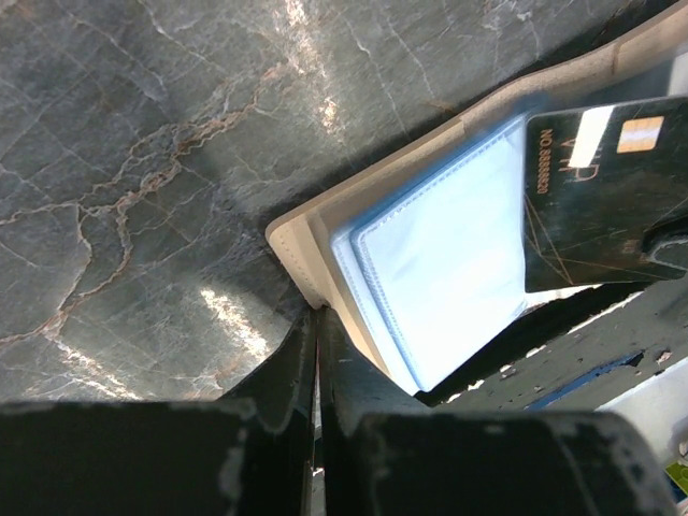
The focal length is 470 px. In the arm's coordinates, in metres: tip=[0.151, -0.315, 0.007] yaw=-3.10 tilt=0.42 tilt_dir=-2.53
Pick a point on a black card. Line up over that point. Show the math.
Black card: pixel (615, 183)
Going straight down, the gripper lands at: (315, 314)
Error right in the picture: about 0.083 m
Error up in the picture: about 0.044 m
Picture right, in the arm's axes = (cos(yaw), sin(yaw)) = (cos(-3.10), sin(-3.10)) = (-0.999, -0.042)
Picture up, in the arm's axes = (-sin(yaw), cos(yaw)) = (0.042, -0.999)
Move = error right * picture right + error up * picture up = 0.083 * (-0.999, -0.042) + 0.044 * (0.042, -0.999) = (-0.081, -0.047) m
Target = tip + move = (0.151, -0.315) + (-0.081, -0.047) = (0.070, -0.362) m
Distance to move = sqrt((-0.081)^2 + (-0.047)^2) = 0.094 m
Lined up already (within 0.02 m)? 0.094 >= 0.02, so no
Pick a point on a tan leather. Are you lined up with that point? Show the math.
Tan leather: pixel (298, 233)
Going straight down, the gripper lands at: (315, 314)
Error right in the picture: about -0.006 m
Error up in the picture: about 0.036 m
Picture right, in the arm's axes = (cos(yaw), sin(yaw)) = (cos(-3.10), sin(-3.10)) = (-0.999, -0.042)
Picture up, in the arm's axes = (-sin(yaw), cos(yaw)) = (0.042, -0.999)
Move = error right * picture right + error up * picture up = -0.006 * (-0.999, -0.042) + 0.036 * (0.042, -0.999) = (0.008, -0.036) m
Target = tip + move = (0.151, -0.315) + (0.008, -0.036) = (0.159, -0.351) m
Distance to move = sqrt(0.008^2 + (-0.036)^2) = 0.037 m
Lined up (within 0.02 m)? 0.037 >= 0.02, so no
